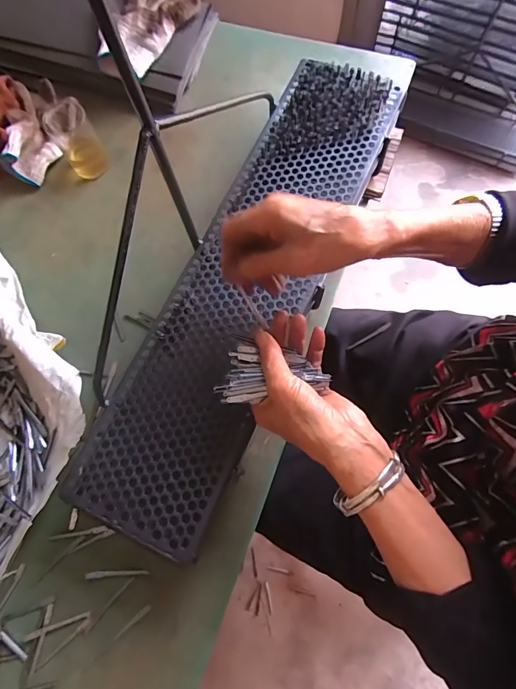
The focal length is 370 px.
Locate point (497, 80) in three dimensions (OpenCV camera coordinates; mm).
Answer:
(766, -845, 1182)

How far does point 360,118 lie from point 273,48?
0.291 m

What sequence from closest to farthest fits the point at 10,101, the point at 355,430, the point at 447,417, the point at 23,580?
the point at 355,430, the point at 447,417, the point at 23,580, the point at 10,101

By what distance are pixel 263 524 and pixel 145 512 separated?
8.55 inches

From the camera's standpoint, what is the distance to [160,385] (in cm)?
38.4

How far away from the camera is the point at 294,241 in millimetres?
286

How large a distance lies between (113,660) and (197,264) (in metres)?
0.420

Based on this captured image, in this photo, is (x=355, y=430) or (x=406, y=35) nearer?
(x=355, y=430)

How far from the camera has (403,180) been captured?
1.230 m

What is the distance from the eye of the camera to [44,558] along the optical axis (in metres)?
0.404

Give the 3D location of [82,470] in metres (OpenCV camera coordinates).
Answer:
(-0.172, 0.124, 0.362)

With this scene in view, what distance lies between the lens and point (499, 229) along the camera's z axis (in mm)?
317

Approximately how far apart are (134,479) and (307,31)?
2.008m

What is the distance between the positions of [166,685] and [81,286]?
459 mm

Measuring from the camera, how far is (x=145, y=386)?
0.386 meters

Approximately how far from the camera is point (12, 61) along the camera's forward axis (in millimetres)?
589

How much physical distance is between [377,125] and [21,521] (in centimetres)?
61.2

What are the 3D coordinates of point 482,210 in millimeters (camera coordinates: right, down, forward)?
(188, -112, 309)

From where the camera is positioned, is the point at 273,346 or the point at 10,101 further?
the point at 10,101

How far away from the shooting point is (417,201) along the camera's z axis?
1204mm

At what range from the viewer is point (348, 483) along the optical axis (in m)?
0.270

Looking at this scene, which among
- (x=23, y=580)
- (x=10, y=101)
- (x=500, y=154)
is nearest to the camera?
(x=23, y=580)

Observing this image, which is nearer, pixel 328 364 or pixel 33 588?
pixel 33 588
